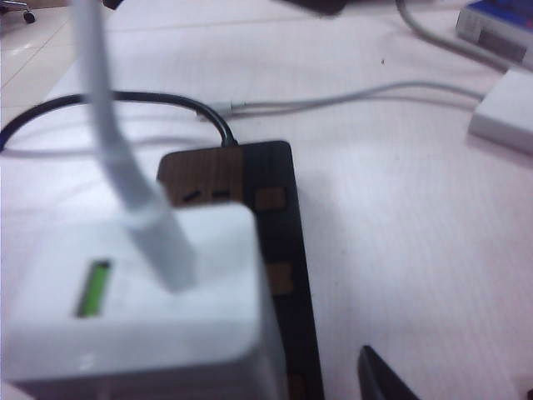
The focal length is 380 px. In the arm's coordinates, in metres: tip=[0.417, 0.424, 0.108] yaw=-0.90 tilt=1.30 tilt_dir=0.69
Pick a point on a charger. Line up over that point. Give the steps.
Charger: at (142, 309)
Going straight down, the gripper lands at: (235, 346)
Gap right in the image ≈ -0.015 m
Gap up in the image ≈ -0.004 m
Image right, in the arm's axes = (cos(yaw), sin(yaw)) = (cos(-0.90), sin(-0.90)) = (0.622, -0.783)
Image up, in the arm's axes = (-sin(yaw), cos(yaw)) = (0.783, 0.622)
Move = gap right · image right + gap up · image up = -0.015 · (0.622, -0.783) + (-0.004) · (0.783, 0.622) = (-0.012, 0.009) m
Goal = tip + move = (0.417, 0.424) + (-0.012, 0.009) = (0.405, 0.433) m
Distance to move = √((-0.012)² + 0.009²) = 0.015 m
Lined up before the move (within 0.02 m)? 0.015 < 0.02, so yes
